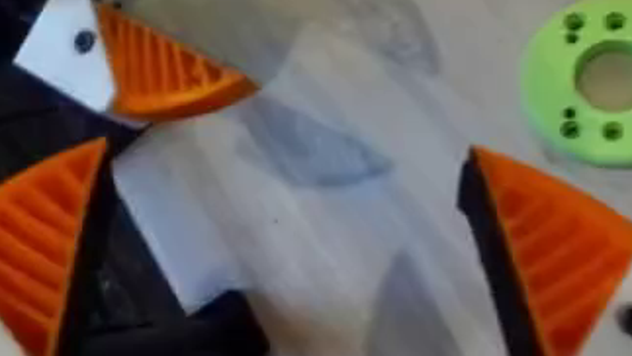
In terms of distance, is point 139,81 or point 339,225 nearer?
point 139,81

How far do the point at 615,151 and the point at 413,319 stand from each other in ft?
0.458

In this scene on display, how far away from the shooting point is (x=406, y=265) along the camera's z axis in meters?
0.412

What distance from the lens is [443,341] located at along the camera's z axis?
399 millimetres

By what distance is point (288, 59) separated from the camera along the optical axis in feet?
1.497

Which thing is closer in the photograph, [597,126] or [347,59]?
[597,126]

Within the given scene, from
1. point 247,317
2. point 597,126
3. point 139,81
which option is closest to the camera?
point 139,81

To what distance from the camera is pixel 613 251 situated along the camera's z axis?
15.1cm

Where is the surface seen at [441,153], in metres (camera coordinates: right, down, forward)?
(0.071, -0.014, 0.411)

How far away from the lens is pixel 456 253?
0.402 metres

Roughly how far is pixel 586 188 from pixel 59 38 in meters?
0.270

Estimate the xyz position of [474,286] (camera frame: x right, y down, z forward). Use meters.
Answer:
(0.086, 0.058, 0.396)

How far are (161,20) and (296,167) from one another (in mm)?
153

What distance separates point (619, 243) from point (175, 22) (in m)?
0.397

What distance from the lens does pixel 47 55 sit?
28.8cm

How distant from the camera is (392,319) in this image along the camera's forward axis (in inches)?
16.21

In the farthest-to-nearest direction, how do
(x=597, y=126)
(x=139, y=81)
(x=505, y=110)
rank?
(x=505, y=110), (x=597, y=126), (x=139, y=81)

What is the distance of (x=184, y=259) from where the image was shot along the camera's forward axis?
1.537 feet

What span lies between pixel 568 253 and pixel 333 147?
291 mm

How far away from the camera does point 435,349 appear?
40.1 centimetres

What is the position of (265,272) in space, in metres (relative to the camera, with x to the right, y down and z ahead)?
(-0.032, 0.058, 0.445)

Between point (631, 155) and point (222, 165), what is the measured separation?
0.792 ft
